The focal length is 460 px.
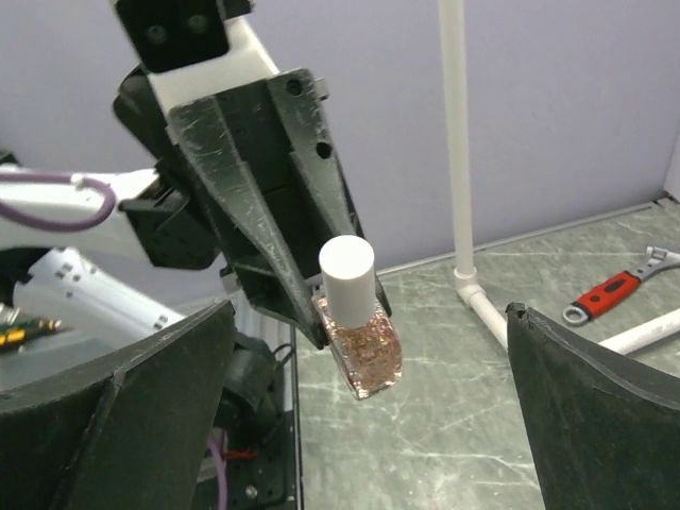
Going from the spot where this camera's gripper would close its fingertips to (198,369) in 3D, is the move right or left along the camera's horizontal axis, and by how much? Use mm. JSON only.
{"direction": "left", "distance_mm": 46}

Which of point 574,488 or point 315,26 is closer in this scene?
point 574,488

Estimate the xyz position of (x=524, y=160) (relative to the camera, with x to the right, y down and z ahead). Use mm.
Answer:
(306, -156, 739)

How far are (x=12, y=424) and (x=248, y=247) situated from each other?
0.14 meters

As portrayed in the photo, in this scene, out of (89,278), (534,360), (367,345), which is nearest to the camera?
(534,360)

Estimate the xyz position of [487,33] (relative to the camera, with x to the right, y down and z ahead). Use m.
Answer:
(0.203, -0.305, 0.614)

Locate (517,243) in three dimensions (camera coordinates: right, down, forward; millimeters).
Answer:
(305, -19, 764)

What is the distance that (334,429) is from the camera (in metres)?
0.57

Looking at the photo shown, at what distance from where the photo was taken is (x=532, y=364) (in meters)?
0.12

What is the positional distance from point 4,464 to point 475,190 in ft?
2.50

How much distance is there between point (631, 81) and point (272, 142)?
2.320 ft

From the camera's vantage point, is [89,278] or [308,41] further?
[308,41]

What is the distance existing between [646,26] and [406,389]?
627 millimetres

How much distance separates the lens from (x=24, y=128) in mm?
634

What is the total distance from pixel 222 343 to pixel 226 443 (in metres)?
0.48

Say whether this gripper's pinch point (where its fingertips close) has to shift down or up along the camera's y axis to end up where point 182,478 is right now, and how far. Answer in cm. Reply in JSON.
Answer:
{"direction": "down", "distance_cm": 3.6}

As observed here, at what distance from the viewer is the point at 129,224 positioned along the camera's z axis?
1.128 ft

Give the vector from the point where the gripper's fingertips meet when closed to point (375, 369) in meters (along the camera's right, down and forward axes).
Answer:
(0.004, 0.022, 0.013)

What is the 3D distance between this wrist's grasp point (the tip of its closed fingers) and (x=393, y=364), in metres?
0.03

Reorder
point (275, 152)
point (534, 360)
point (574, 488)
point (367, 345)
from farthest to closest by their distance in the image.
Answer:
point (275, 152)
point (367, 345)
point (534, 360)
point (574, 488)

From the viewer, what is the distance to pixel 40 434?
7.1 cm

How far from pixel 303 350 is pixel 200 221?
15.66 inches

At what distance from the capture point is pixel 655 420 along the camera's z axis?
0.201 feet

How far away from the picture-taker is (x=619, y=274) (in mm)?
634

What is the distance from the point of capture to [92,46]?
584mm

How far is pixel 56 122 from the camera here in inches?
24.95
